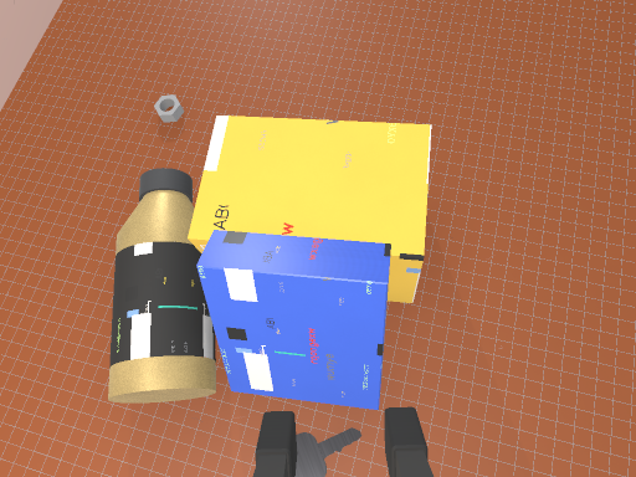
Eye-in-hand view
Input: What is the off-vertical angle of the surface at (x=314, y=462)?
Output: 90°
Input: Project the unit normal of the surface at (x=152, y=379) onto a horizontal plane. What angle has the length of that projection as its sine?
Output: 11°
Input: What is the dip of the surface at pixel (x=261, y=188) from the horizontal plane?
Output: 0°
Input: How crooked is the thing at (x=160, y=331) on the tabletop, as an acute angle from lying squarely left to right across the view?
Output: 84°
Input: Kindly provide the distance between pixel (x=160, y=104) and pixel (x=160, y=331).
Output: 174 mm
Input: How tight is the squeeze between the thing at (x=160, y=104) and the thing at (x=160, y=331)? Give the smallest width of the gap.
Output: 61 mm
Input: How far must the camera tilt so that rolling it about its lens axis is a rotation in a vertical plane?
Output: 67°
